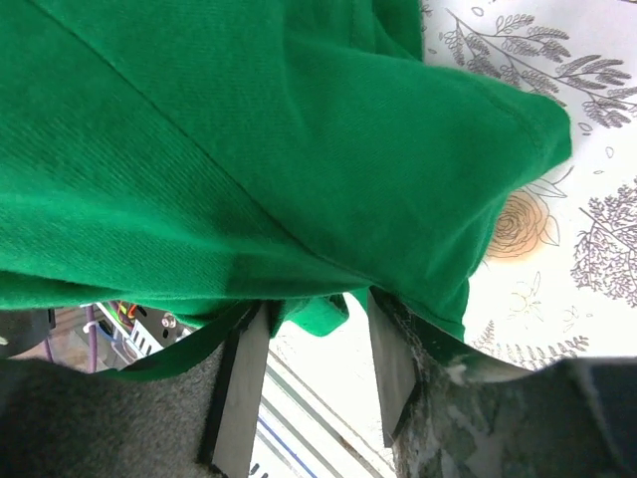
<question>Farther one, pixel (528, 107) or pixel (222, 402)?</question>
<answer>Pixel (528, 107)</answer>
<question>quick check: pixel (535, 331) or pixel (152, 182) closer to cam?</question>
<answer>Pixel (152, 182)</answer>
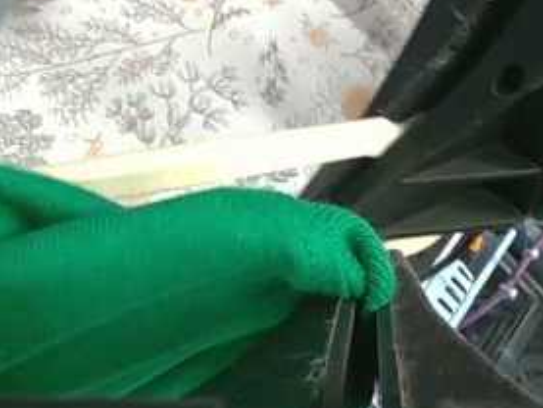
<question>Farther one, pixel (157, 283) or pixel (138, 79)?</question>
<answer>Pixel (138, 79)</answer>
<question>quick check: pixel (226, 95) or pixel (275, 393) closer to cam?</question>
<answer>Pixel (275, 393)</answer>
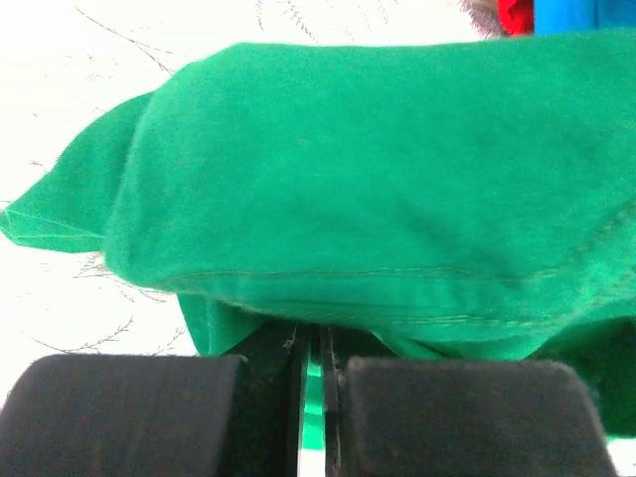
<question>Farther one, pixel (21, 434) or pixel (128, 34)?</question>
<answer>Pixel (128, 34)</answer>
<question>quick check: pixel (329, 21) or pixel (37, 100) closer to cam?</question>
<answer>Pixel (37, 100)</answer>
